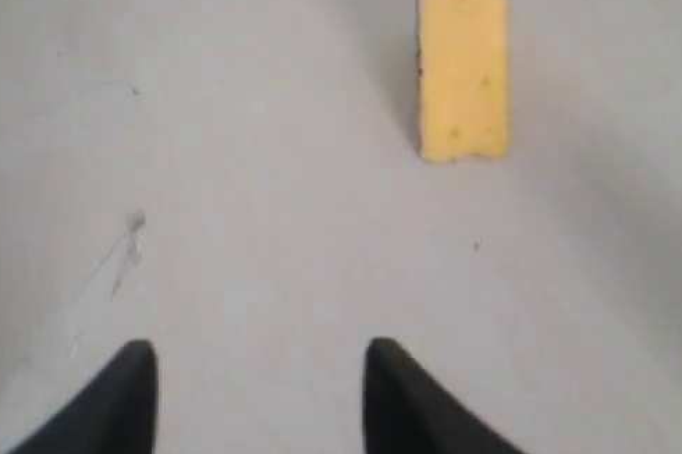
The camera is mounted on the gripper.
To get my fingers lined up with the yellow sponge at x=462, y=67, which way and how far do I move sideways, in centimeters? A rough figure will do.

right 8 centimeters

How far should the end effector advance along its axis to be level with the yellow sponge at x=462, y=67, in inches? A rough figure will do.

6 inches

